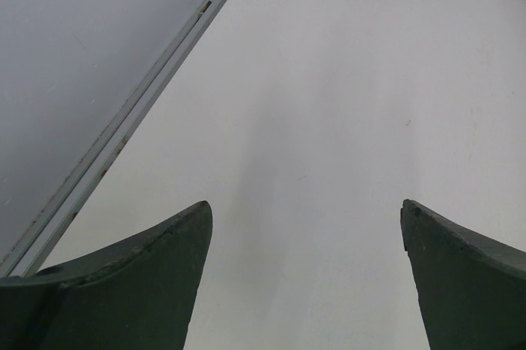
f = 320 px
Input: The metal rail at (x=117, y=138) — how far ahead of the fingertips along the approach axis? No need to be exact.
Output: 137 mm
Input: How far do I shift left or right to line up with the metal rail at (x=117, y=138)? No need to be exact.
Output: left 180 mm
